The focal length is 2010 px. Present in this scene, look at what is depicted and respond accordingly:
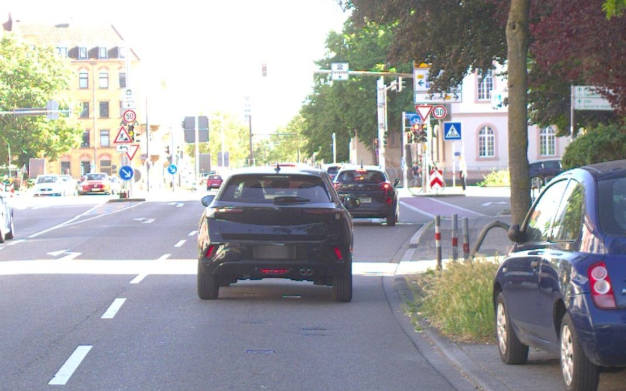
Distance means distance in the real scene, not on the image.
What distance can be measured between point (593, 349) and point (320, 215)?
30.9ft

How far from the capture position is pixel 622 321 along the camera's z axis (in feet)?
41.2

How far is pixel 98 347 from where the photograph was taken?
55.5ft

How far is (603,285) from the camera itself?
12729mm

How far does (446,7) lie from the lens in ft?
169

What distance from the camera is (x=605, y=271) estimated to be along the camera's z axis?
1271 centimetres

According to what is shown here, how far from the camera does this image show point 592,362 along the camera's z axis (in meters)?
12.9

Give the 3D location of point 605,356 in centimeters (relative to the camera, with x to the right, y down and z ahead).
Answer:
(182, 100, 1262)

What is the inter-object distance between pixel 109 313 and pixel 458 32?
3230cm

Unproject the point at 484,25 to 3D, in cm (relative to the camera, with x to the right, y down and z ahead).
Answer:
(441, -434, 5185)

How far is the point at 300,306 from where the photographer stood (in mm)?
22193

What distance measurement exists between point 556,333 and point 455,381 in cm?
103

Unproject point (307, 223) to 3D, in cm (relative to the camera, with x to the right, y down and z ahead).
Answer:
(-6, 30, 2193)

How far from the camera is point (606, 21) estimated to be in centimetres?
2648

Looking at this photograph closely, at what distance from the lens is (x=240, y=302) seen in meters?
22.4
